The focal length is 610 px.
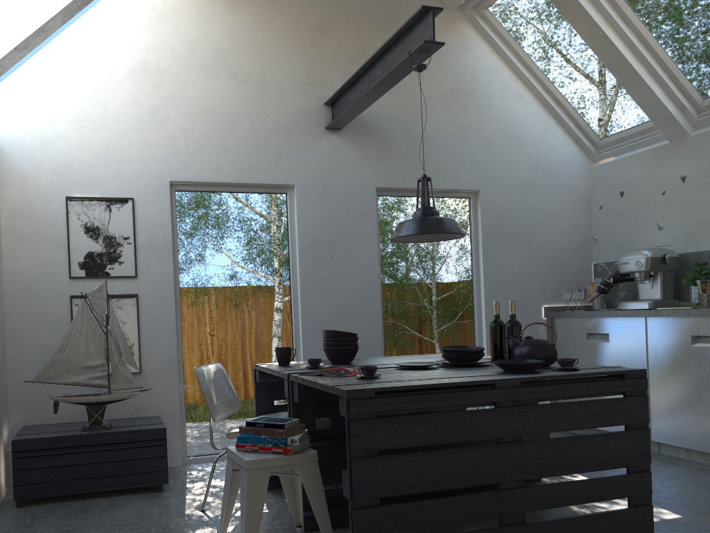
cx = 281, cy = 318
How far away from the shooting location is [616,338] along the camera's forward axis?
4.69 metres

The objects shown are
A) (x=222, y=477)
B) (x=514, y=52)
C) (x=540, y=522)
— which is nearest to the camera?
(x=540, y=522)

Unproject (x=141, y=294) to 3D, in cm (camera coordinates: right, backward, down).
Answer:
(-102, -446, -17)

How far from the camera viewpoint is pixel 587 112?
531 centimetres

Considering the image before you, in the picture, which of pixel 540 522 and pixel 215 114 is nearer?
pixel 540 522

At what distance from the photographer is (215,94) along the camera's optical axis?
4619 millimetres

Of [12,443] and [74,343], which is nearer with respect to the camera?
[12,443]

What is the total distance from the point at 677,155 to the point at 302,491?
4022 mm

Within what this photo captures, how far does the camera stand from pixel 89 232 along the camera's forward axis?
4354 mm

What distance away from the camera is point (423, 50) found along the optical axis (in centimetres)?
345

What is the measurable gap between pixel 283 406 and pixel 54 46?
2990 millimetres

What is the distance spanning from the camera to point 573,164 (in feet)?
18.1

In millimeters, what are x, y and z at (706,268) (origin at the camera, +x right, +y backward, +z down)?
(3062, -4345, -358)

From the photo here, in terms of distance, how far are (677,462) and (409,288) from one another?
2264mm

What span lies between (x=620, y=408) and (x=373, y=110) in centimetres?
316

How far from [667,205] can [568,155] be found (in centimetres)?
101

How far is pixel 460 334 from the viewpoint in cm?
527

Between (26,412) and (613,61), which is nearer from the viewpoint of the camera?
(26,412)

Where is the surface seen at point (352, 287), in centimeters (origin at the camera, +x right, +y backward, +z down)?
(59, -492, -25)

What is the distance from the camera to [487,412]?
101 inches

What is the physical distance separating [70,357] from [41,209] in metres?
1.13

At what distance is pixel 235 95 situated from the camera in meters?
4.66

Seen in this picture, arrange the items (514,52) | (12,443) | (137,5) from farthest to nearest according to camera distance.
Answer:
1. (514,52)
2. (137,5)
3. (12,443)
